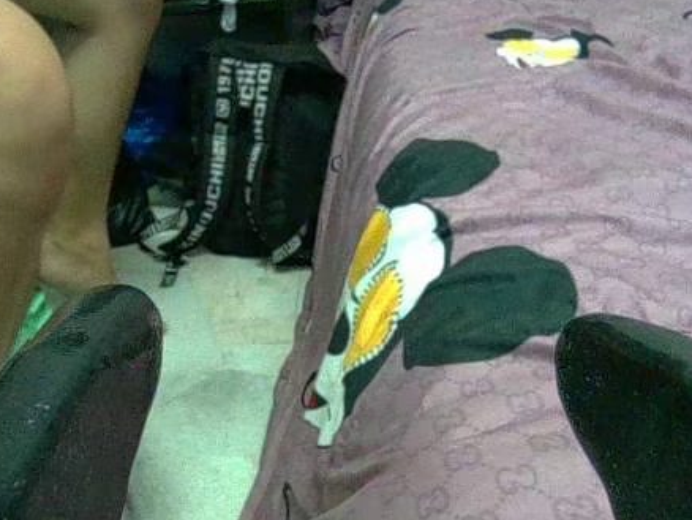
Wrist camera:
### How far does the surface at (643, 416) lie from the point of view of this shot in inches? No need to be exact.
3in

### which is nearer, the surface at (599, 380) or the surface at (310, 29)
the surface at (599, 380)

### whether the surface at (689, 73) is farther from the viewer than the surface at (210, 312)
no

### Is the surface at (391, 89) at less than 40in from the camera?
yes

